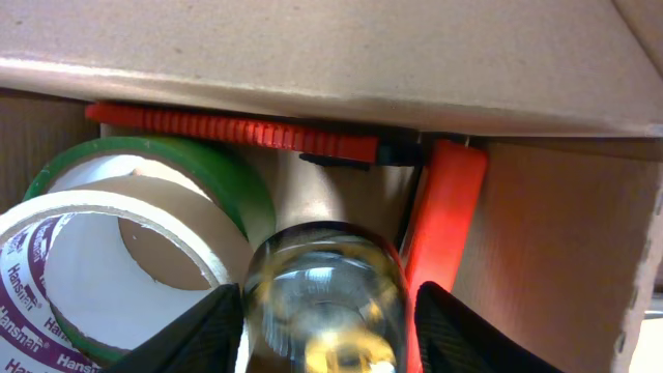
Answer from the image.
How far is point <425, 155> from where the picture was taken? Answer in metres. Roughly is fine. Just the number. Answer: 0.15
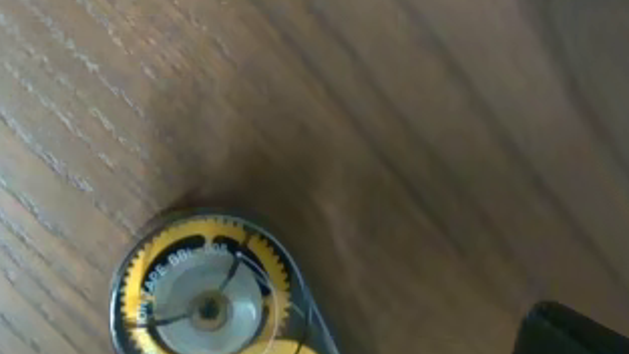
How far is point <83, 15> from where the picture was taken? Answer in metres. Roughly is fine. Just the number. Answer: 0.15
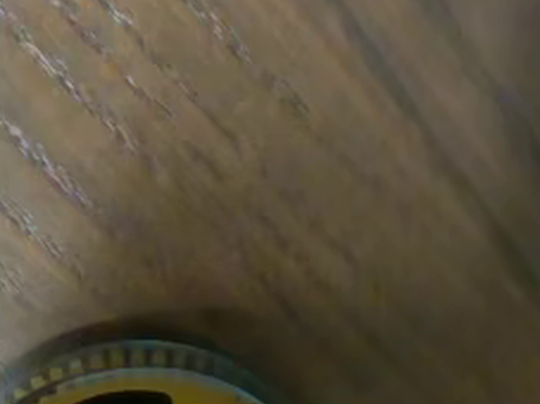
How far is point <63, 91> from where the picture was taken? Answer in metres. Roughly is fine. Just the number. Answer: 0.09
